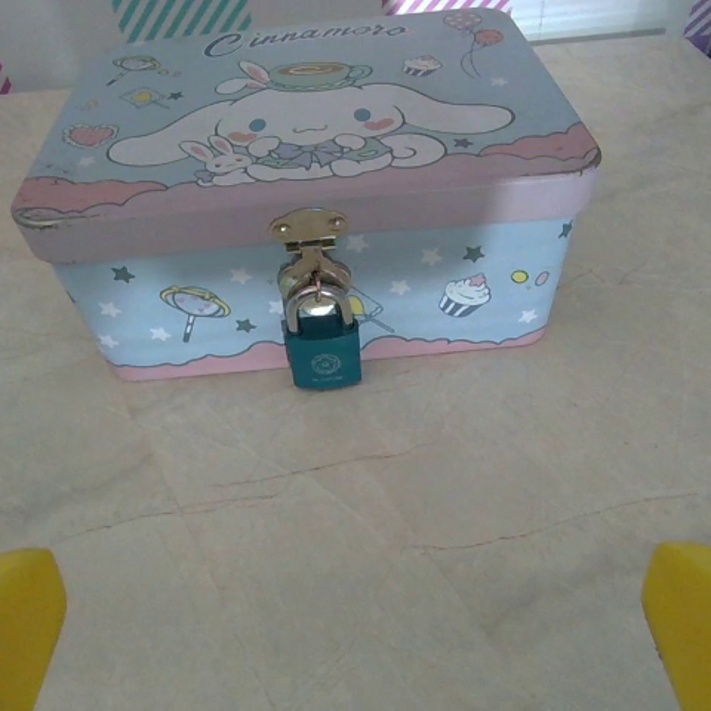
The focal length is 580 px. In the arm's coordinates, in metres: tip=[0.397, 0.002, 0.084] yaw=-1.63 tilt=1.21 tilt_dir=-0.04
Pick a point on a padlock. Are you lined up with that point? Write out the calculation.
Padlock: pixel (323, 354)
Where the gripper would land, going straight down: (366, 694)
Offset right in the image: about -0.011 m
Offset up in the image: about 0.099 m
Image right, in the arm's axes = (cos(yaw), sin(yaw)) = (cos(-1.63), sin(-1.63)) = (-0.059, -0.998)
Image up, in the arm's axes = (-sin(yaw), cos(yaw)) = (0.998, -0.059)
Move = offset right * image right + offset up * image up = -0.011 * (-0.059, -0.998) + 0.099 * (0.998, -0.059) = (0.099, 0.005) m
Target = tip + move = (0.397, 0.002) + (0.099, 0.005) = (0.496, 0.007) m
Distance to move = sqrt(0.099^2 + 0.005^2) = 0.099 m
Lined up (within 0.02 m)? 0.099 >= 0.02, so no
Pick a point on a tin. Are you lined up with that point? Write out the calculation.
Tin: pixel (322, 165)
Where the gripper would land, going straight down: (366, 694)
Offset right in the image: about -0.007 m
Offset up in the image: about 0.124 m
Image right, in the arm's axes = (cos(yaw), sin(yaw)) = (cos(-1.63), sin(-1.63)) = (-0.059, -0.998)
Image up, in the arm's axes = (-sin(yaw), cos(yaw)) = (0.998, -0.059)
Move = offset right * image right + offset up * image up = -0.007 * (-0.059, -0.998) + 0.124 * (0.998, -0.059) = (0.124, 0.000) m
Target = tip + move = (0.397, 0.002) + (0.124, 0.000) = (0.521, 0.002) m
Distance to move = sqrt(0.124^2 + 0.000^2) = 0.124 m
Lined up (within 0.02 m)? 0.124 >= 0.02, so no
